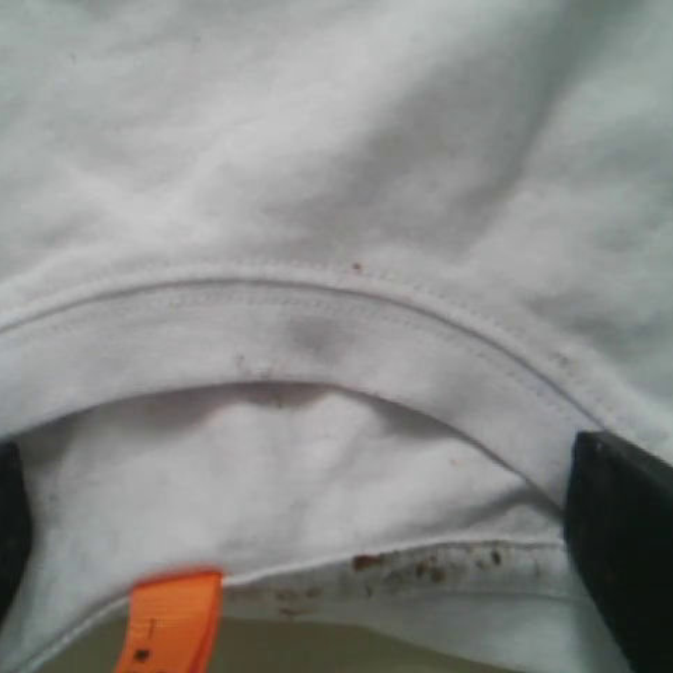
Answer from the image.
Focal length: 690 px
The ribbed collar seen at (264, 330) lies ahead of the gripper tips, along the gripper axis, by 1.0 centimeters.
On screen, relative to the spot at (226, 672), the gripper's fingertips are higher.
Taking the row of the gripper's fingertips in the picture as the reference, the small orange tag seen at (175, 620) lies below it.
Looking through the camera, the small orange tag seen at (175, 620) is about 10.5 centimeters away.
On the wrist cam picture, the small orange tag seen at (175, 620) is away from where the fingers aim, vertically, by 1.0 centimeters down.
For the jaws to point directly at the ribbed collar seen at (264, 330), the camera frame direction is up.
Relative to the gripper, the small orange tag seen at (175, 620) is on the left.
